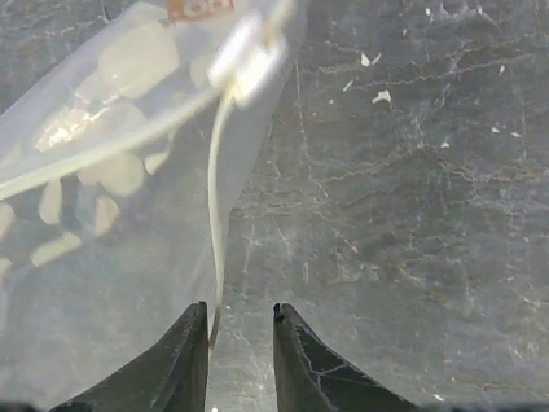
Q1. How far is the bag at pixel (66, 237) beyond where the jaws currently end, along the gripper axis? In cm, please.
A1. 17.9 centimetres

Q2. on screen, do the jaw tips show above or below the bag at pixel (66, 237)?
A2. below

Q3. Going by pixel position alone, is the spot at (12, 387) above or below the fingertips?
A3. below

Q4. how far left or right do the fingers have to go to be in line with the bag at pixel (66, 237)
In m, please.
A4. left 0.138 metres

